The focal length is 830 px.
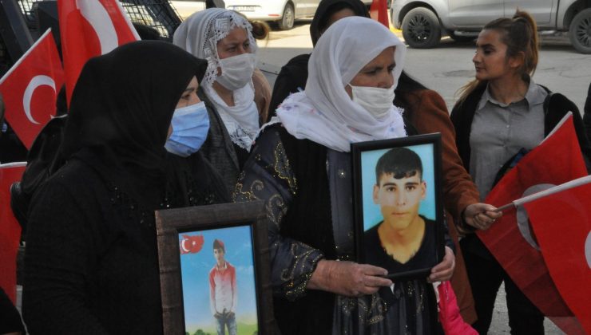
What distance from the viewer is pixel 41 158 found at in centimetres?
277

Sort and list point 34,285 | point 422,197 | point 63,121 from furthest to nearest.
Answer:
point 63,121
point 422,197
point 34,285

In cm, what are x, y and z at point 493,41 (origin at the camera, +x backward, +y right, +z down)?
(-399, 95, -61)

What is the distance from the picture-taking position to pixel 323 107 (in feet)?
8.66

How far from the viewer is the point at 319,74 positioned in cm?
265

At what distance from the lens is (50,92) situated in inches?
190

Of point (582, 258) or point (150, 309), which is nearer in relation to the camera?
point (150, 309)

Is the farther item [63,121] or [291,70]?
[291,70]

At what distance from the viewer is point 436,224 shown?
2545 mm

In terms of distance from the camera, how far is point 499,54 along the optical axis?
155 inches

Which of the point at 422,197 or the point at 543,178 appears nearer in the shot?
the point at 422,197

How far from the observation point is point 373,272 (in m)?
2.45

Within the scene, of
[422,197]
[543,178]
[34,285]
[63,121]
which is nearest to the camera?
[34,285]

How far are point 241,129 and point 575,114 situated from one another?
150 centimetres

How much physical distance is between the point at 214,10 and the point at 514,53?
4.70 feet

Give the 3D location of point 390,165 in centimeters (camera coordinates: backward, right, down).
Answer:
(-243, 28, -1)

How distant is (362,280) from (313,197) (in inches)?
11.8

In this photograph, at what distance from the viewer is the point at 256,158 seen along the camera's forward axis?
101 inches

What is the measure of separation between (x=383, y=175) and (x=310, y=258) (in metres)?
0.34

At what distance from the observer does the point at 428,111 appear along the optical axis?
3.35 meters

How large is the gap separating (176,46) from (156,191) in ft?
1.25

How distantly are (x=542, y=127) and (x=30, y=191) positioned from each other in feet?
7.42

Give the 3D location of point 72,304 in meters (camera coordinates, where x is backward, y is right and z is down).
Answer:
(-1.93, -0.52, 0.32)
